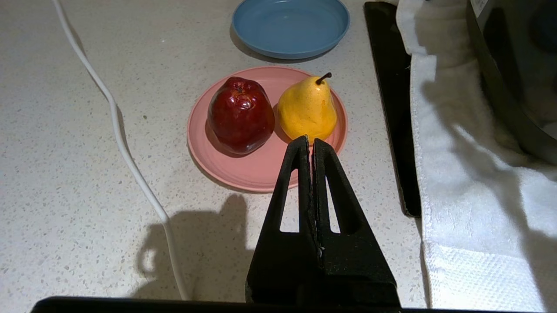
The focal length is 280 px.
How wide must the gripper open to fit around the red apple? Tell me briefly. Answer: Something like 6.1 centimeters.
